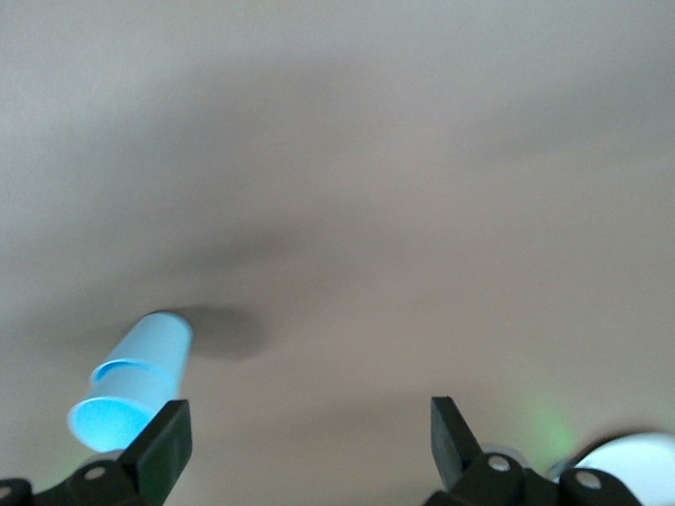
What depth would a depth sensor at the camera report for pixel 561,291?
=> 41.4 cm.
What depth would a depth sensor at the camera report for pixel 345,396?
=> 49.8 cm.
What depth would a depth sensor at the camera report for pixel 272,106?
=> 32.8 cm.
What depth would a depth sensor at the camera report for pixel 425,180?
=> 35.7 cm.
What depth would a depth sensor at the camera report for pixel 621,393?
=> 48.9 cm.
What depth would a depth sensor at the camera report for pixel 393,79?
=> 31.6 cm.
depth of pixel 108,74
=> 31.7 cm.
